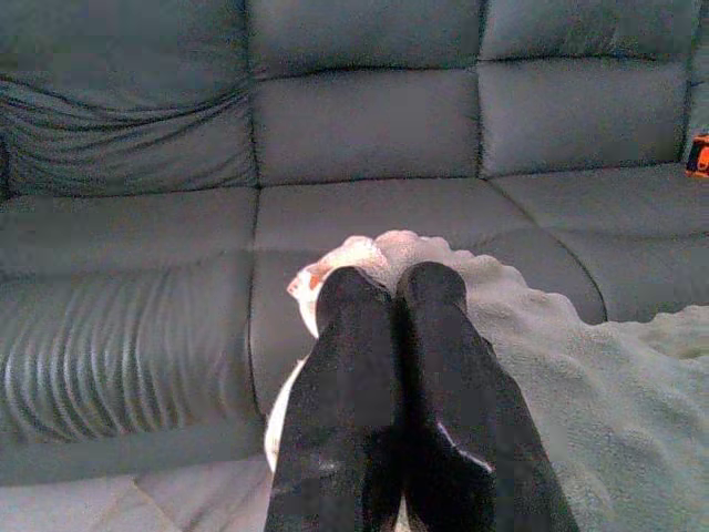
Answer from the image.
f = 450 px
Range to the surface at x=363, y=57 (cm)? Return JSON.
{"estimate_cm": 102.2}
Need the camera-distance difference: the surface at x=431, y=128 minus the surface at x=102, y=304. Use cm. Return JSON.
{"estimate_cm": 40.4}
Using depth, how far is the surface at x=363, y=57 from the surface at x=160, y=50 (cm)? Return JSON.
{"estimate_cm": 43.3}
If you stretched a string from the surface at x=279, y=83 straight to the surface at x=321, y=24, how long would it be (cm)? Return JSON.
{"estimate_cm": 15.9}
